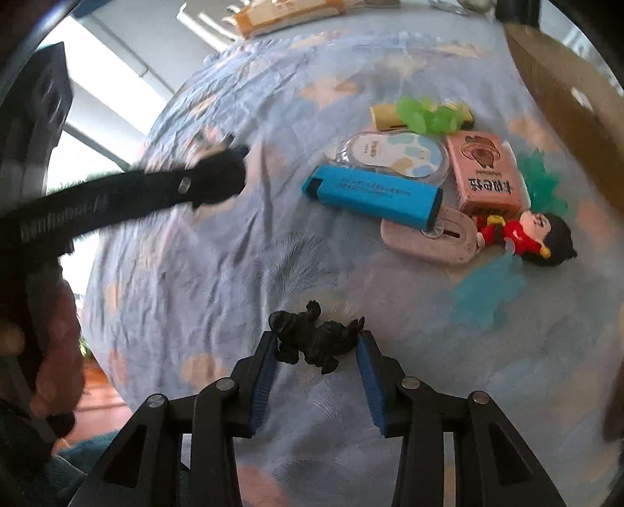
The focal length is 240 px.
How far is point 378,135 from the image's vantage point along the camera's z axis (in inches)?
5.20

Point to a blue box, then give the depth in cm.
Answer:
(374, 192), 12.1 cm

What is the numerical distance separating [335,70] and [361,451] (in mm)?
318

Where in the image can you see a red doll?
(526, 233)

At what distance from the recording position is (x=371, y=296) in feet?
0.424

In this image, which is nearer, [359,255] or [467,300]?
[467,300]

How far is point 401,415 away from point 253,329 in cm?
10.6

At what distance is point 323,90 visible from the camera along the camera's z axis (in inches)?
6.84

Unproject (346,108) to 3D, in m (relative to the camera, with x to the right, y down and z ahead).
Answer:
(0.026, -0.138, 0.162)

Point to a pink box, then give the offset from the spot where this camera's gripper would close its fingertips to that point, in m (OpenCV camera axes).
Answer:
[487, 175], offset (0.098, -0.094, -0.026)

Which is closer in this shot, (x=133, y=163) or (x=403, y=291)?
(x=403, y=291)

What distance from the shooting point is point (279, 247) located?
0.151m

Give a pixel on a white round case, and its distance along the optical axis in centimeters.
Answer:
[394, 154], 12.6 centimeters

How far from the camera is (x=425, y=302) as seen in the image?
12.0 cm

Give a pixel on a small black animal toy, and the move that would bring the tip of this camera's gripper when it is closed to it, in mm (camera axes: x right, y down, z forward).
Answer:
(316, 337), offset (-1, -6, -12)

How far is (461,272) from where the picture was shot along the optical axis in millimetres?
116

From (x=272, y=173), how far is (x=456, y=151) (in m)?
0.128

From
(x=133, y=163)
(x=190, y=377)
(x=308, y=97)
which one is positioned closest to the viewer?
(x=190, y=377)

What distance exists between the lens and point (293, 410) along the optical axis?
12.7 centimetres

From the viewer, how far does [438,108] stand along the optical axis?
115 millimetres

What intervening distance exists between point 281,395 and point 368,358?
0.229 ft

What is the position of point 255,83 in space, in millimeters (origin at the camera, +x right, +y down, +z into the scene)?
(-68, -223, 205)
